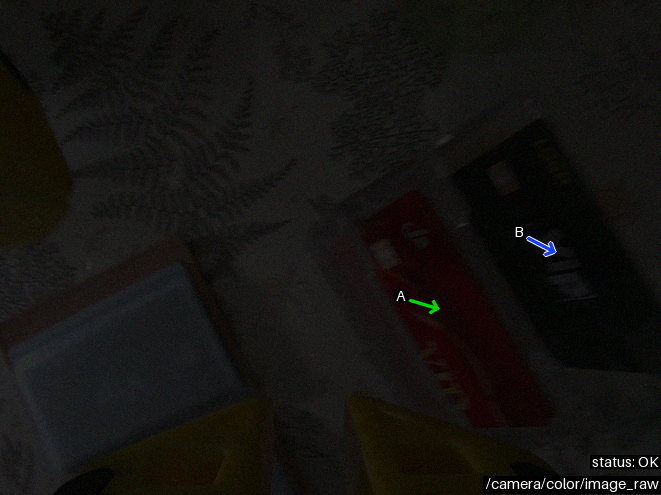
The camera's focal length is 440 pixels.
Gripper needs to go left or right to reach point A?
right
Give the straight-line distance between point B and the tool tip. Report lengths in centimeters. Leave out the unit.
10.1
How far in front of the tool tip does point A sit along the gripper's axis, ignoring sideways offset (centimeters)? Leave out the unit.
6.4
